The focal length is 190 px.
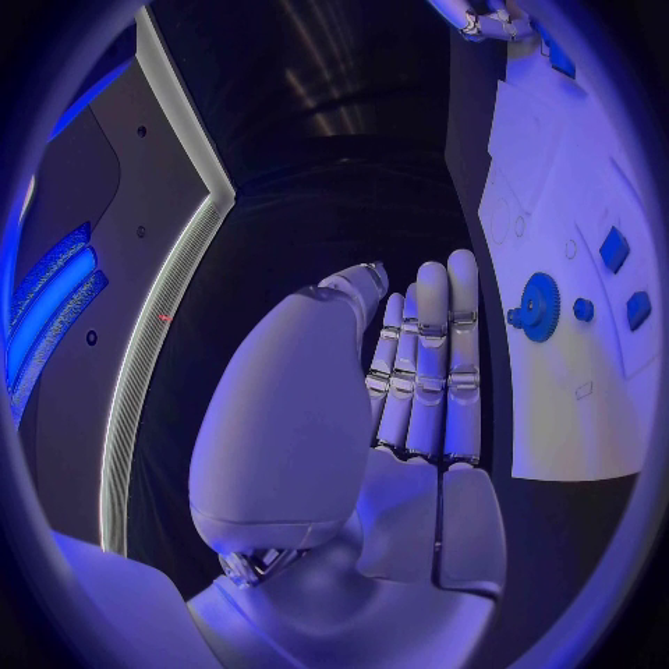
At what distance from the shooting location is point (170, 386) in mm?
833

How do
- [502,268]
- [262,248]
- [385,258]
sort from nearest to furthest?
[502,268], [385,258], [262,248]

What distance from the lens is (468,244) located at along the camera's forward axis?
67.9 cm

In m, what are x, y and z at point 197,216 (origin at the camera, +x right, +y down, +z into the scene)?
(-0.991, -0.675, 1.035)

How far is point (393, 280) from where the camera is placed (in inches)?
28.05

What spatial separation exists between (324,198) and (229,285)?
643 mm

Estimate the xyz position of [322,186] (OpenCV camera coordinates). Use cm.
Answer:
(-8.6, -70.3, 98.8)

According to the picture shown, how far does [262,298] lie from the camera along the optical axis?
0.840 meters

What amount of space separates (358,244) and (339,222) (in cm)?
16.1

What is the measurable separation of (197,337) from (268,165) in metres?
1.035

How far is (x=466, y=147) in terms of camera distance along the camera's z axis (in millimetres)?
319

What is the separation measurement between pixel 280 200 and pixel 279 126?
0.424 meters

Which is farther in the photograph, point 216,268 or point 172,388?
point 216,268

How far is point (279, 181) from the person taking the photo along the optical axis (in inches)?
44.13

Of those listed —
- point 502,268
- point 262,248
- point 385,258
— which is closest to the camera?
point 502,268

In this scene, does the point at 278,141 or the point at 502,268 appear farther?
the point at 278,141

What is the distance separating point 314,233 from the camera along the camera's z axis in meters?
0.886

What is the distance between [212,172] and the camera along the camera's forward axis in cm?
104.1

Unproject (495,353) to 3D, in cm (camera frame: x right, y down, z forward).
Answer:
(26.6, 2.4, 25.5)

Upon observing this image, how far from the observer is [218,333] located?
2.791 feet

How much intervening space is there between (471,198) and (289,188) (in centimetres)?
107.6

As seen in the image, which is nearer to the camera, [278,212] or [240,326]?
[240,326]

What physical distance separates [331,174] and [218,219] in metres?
0.860
